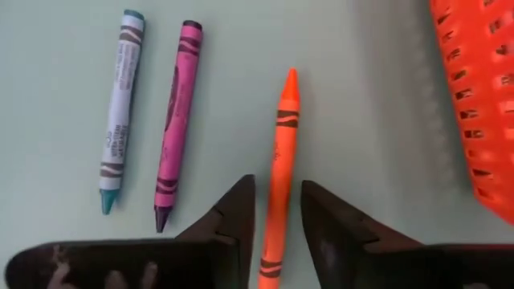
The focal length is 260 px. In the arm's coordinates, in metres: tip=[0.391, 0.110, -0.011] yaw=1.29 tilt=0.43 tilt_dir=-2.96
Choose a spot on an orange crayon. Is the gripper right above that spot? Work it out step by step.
Orange crayon: pixel (280, 152)
Spot straight below the gripper: (286, 190)
Gap right in the picture ≈ 0.000 m
Gap up in the picture ≈ 0.016 m
Picture right, in the arm's axes = (cos(yaw), sin(yaw)) = (cos(1.29), sin(1.29)) = (0.277, 0.961)
Picture up, in the arm's axes = (-sin(yaw), cos(yaw)) = (-0.961, 0.277)
Move = gap right * picture right + gap up * picture up = 0.000 * (0.277, 0.961) + 0.016 * (-0.961, 0.277) = (-0.015, 0.004) m
Target = tip + move = (0.391, 0.110) + (-0.015, 0.004) = (0.376, 0.114) m
Distance to move = sqrt((-0.015)^2 + 0.004^2) = 0.016 m
Lined up (within 0.02 m)? 0.016 < 0.02, so yes
